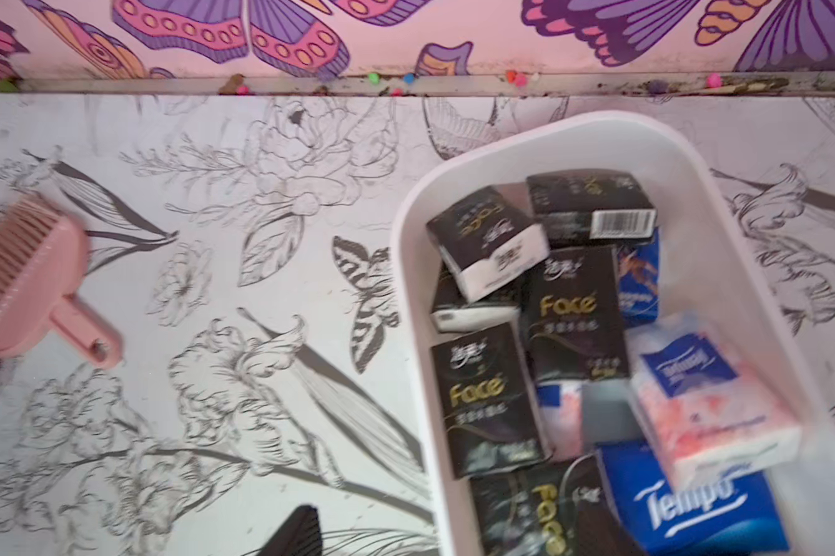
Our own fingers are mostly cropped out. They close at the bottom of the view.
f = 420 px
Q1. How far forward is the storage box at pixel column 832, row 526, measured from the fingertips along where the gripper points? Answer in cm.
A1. 4.7 cm.

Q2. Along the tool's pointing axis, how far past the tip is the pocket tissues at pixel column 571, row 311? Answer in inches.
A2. 4.8 in.

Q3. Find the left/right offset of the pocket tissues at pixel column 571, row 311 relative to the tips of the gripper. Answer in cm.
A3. Right: 6.1 cm.

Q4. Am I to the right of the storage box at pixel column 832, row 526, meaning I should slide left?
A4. Nope.

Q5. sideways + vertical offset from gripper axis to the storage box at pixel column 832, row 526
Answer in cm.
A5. Right: 15.0 cm, then down: 6.3 cm.

